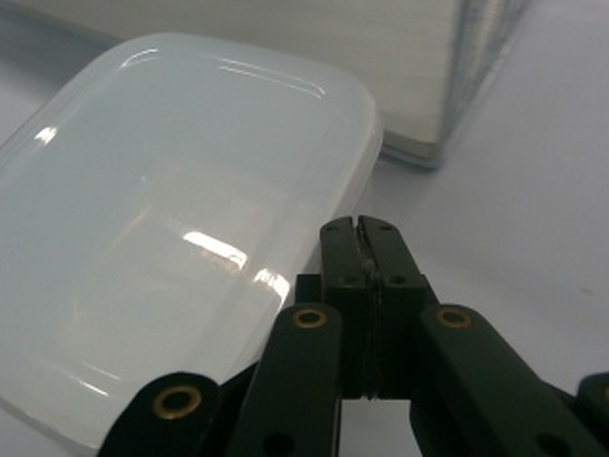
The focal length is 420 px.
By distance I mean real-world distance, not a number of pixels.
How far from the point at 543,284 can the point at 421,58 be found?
12.0cm

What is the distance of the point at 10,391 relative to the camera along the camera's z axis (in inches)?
6.10

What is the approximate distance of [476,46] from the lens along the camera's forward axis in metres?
0.20

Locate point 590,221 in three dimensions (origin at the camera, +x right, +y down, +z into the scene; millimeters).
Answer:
(117, -3, 163)

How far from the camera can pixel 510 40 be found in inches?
8.55

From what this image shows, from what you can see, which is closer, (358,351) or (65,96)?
(358,351)

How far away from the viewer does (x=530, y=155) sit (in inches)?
7.16

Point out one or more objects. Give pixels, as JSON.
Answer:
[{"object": "translucent lid", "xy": [136, 218]}]

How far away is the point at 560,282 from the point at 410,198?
0.219ft

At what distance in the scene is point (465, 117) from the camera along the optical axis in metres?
0.20

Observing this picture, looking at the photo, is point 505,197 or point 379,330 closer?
point 379,330

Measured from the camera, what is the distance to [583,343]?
0.14m

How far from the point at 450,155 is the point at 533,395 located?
0.493 feet

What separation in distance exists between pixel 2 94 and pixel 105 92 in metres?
0.10

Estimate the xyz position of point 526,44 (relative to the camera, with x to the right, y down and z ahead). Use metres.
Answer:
(0.119, -0.098, 0.216)

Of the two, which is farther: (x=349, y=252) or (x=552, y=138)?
(x=552, y=138)

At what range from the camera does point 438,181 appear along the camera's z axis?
18.2 centimetres

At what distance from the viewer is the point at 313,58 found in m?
0.21
